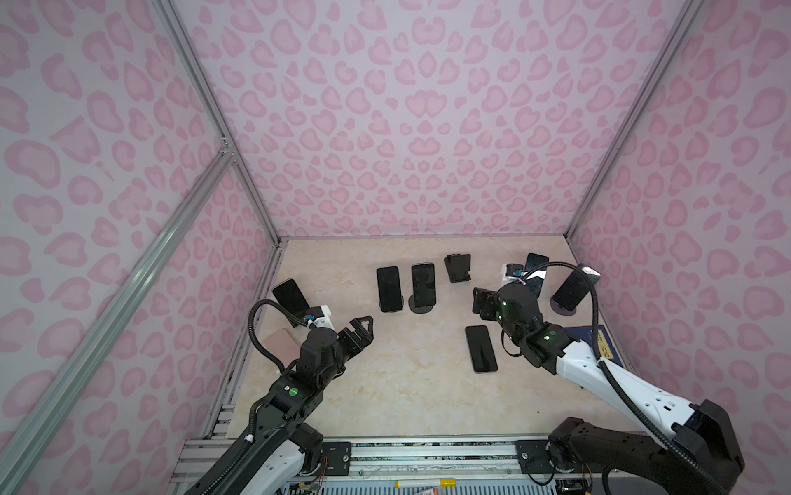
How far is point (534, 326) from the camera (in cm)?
61.0
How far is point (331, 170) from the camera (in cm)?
103.7
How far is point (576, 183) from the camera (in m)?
1.089
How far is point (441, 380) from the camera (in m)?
0.873
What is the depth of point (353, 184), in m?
1.082
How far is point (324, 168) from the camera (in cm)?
102.8
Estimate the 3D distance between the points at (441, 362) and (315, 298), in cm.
47.1
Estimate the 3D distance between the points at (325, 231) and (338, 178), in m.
0.257
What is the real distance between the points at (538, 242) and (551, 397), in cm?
59.6
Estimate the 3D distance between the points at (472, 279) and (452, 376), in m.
0.354
